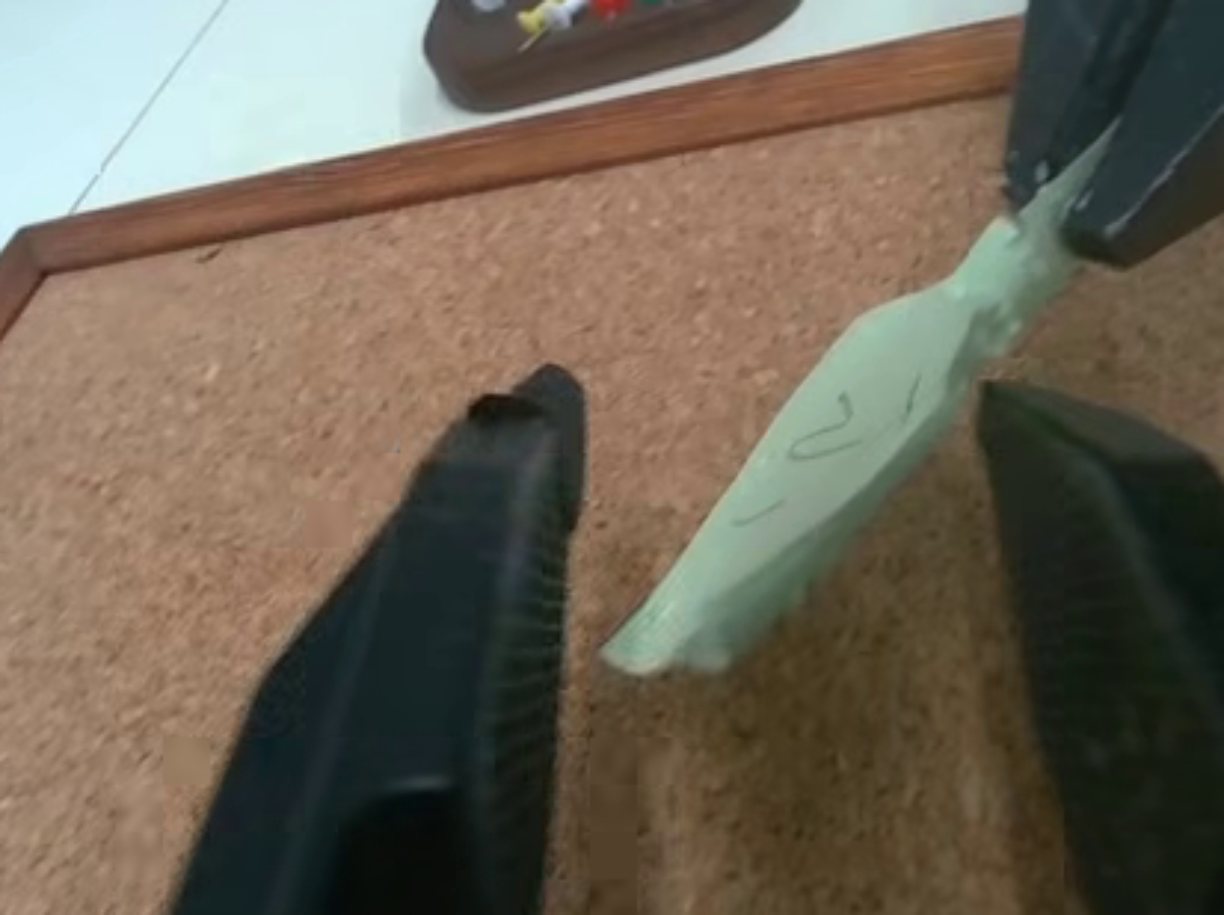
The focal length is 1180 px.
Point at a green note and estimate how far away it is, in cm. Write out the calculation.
Pixel: (849, 448)
Edges: (821, 362), (924, 451)
Size in pixels = sqrt((924 - 821)^2 + (451 - 362)^2) = 136 px
True size: about 1.3 cm
Distance = focal length * true size / size in pixels = 1180 * 1.3 / 136 = 11.3 cm
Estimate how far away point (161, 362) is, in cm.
20.7
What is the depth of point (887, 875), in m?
0.107
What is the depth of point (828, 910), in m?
0.106
